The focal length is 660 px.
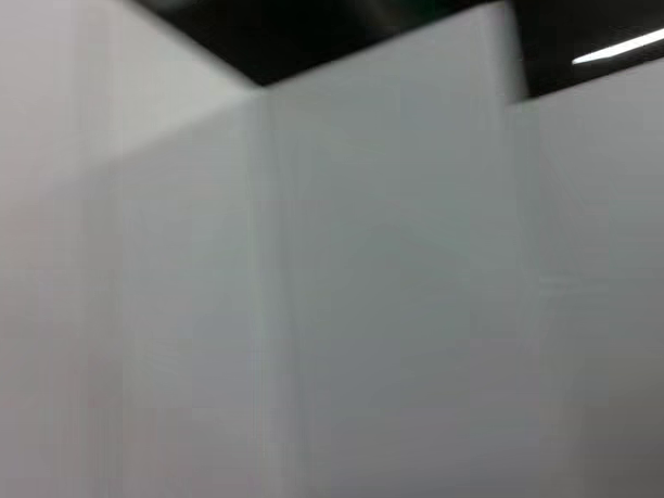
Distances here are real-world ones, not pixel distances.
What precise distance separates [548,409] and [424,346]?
17.6 cm

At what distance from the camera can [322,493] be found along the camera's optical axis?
92.4 centimetres

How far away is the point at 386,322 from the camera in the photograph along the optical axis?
0.93 meters

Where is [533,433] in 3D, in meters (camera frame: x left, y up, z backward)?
(-0.261, -0.240, -0.865)

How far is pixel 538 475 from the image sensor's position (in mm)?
856

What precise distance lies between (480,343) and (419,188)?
0.760 feet

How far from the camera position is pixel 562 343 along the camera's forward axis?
0.89 metres

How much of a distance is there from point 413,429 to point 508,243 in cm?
28.4

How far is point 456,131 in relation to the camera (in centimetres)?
93.7

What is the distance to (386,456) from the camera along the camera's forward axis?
912 mm

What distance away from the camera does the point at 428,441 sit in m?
0.90

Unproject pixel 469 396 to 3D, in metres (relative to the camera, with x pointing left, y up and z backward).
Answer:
(-0.184, -0.199, -0.893)

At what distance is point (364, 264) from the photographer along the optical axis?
0.95 metres

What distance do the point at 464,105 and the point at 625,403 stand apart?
448 millimetres

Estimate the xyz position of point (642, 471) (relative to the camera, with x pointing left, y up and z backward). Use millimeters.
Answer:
(-386, -277, -832)

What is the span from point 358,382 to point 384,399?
44 millimetres

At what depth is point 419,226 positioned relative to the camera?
93.5 cm

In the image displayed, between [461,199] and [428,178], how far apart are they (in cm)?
5.6
